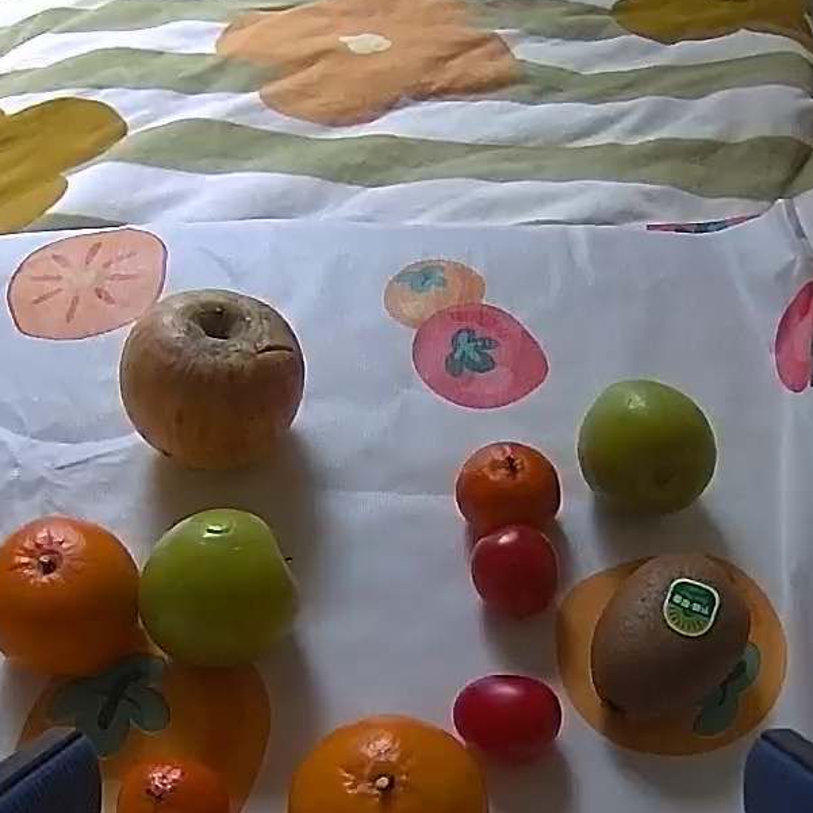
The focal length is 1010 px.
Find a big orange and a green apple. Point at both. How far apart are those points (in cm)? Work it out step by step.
Big orange: at (388, 806), depth ~ 27.9 cm
Green apple: at (215, 587), depth ~ 32.5 cm
Gap across the image ~ 8.2 cm
Depth gap = 32.5 - 27.9 = 4.6 cm
Straight-line distance = sqrt(gap across the image**2 + depth gap**2) = sqrt(8.2**2 + 4.6**2) = 9.4 cm
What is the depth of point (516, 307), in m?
0.460
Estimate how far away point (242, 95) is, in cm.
85.4
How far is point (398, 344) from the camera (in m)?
0.445
